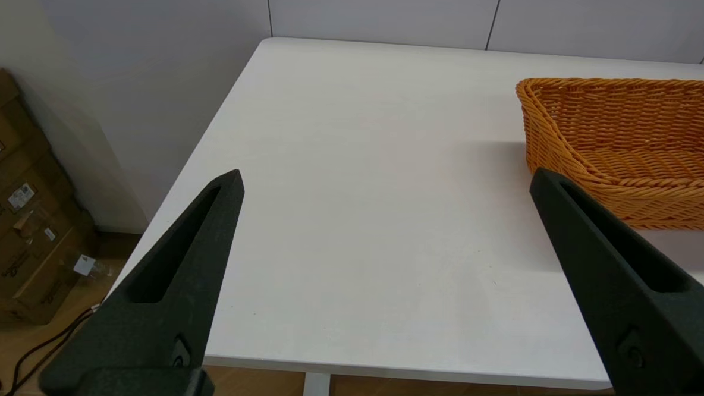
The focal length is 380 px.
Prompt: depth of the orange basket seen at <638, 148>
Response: 464 mm

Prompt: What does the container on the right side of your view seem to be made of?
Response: It seems to be made of woven wicker or a wicker-like material.

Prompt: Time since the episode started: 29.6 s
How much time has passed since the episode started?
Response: 29.6 seconds

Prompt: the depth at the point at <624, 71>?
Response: 658 mm

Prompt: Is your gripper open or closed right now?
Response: Your question is about my gripper, and it is open, with its two fingers spread wide apart.

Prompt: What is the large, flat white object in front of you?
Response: It is a white table.

